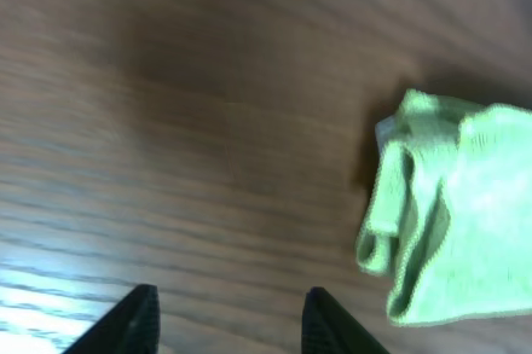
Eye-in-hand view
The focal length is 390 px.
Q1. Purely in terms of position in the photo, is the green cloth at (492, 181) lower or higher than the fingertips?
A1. Higher

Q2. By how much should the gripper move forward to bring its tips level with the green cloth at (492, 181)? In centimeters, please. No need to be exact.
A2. 11 centimeters

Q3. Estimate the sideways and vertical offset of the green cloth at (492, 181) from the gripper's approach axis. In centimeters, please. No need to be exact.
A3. Right: 14 centimeters, then down: 3 centimeters

